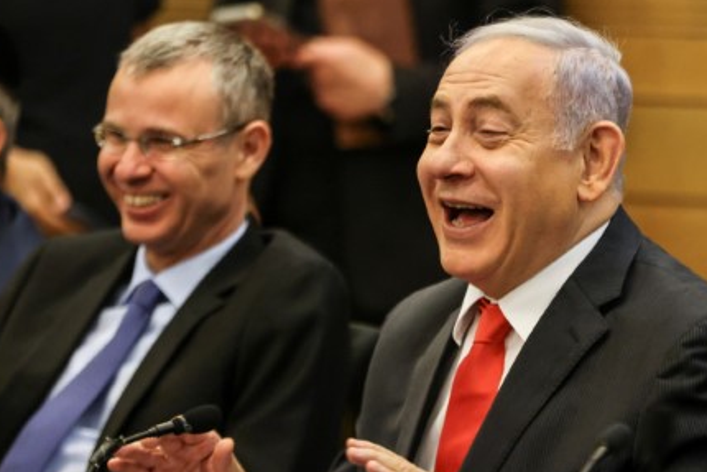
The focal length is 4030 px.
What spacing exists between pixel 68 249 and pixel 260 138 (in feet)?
1.64

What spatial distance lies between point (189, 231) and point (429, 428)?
1.48 metres

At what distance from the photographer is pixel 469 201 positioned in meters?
6.09

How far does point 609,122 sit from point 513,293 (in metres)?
0.31

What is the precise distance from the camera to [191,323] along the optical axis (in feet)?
23.9

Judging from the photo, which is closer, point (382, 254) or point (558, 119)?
point (558, 119)

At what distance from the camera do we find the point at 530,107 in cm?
608

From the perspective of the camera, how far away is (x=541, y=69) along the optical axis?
611cm

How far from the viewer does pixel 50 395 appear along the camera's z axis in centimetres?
748

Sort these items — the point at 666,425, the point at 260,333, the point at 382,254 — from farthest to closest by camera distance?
the point at 382,254
the point at 260,333
the point at 666,425

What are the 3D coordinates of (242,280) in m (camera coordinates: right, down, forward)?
(-0.20, 0.08, 7.37)

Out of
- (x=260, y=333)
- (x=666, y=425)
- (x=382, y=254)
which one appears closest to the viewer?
(x=666, y=425)

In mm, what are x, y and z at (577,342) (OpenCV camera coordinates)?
(325, 155, 5830)

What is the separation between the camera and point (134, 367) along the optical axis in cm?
743

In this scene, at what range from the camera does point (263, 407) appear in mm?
7040

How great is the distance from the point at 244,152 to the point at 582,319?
191 cm

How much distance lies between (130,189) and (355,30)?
6.89ft

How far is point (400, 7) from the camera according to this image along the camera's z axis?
946 cm

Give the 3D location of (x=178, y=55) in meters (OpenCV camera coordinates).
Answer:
(-0.33, -0.34, 7.59)

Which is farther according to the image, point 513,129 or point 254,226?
point 254,226

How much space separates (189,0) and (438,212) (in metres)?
5.66

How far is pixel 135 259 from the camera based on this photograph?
780cm

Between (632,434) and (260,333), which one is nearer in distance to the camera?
(632,434)
